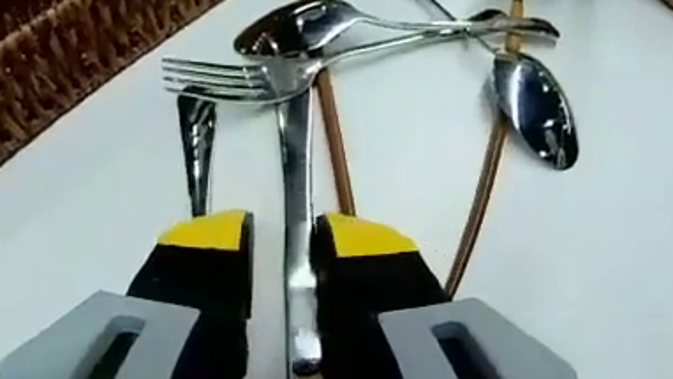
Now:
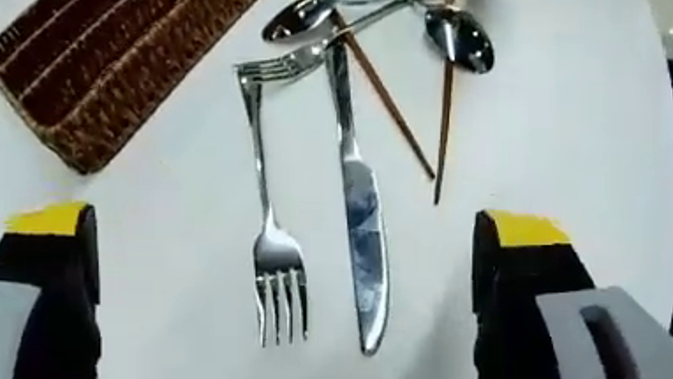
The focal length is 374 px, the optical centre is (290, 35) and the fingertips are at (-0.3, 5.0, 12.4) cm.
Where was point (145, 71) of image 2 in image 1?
[40, 62]
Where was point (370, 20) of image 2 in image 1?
[400, 48]
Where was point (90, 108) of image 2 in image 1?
out of view
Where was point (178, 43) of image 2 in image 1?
[103, 29]
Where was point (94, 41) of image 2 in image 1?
[2, 2]
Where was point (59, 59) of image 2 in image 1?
out of view
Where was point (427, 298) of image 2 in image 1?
out of view
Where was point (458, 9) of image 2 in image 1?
[531, 60]
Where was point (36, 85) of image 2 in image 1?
out of view
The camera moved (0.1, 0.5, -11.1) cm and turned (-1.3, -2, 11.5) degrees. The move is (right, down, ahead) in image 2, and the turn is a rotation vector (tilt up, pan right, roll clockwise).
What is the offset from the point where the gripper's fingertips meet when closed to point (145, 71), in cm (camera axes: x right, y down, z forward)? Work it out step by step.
Same point in image 1: (40, 62)
Lens distortion: too large to triangulate
Depth ≈ 25.8 cm
Right of the camera ≈ -10.7 cm
Down from the camera ≈ 2.6 cm
Offset = (right, down, depth) − fingertips = (-10.7, 2.6, 25.8) − (-0.3, 5.0, 12.4) = (-10.4, -2.4, 13.4) cm
Is that point where the fingertips would close? no
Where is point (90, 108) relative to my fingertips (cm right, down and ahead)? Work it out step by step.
Same point in image 1: out of view, so can't triangulate
Depth ≈ 22.2 cm
Right of the camera ≈ -13.5 cm
Down from the camera ≈ 4.9 cm
Offset = (right, down, depth) − fingertips = (-13.5, 4.9, 22.2) − (-0.3, 5.0, 12.4) = (-13.2, -0.1, 9.8) cm
Is that point where the fingertips would close? no
